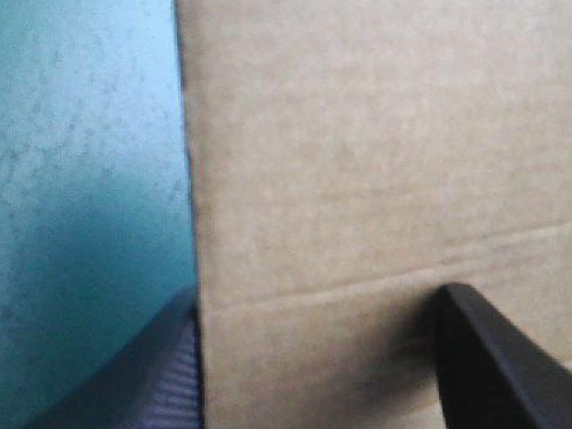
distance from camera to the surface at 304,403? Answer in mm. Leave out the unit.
116
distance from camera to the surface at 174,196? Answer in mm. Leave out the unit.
302
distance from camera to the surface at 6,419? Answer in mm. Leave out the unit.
254
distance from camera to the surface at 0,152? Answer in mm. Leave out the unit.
271
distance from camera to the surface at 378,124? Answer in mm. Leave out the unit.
97
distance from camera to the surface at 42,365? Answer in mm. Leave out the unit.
263
